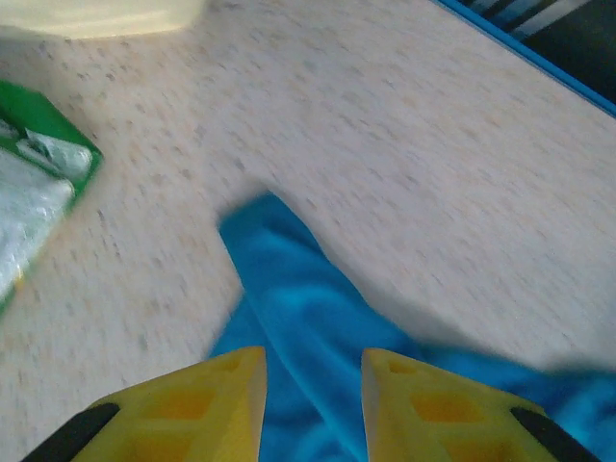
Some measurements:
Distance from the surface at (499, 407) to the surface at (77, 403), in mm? About 198 millimetres
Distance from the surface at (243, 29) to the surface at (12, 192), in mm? About 136 millimetres
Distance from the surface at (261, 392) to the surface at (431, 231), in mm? About 178 millimetres
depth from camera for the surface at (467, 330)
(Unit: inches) About 9.7 inches
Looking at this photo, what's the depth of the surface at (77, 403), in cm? About 18.4 centimetres
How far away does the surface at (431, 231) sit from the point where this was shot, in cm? About 23.5 centimetres
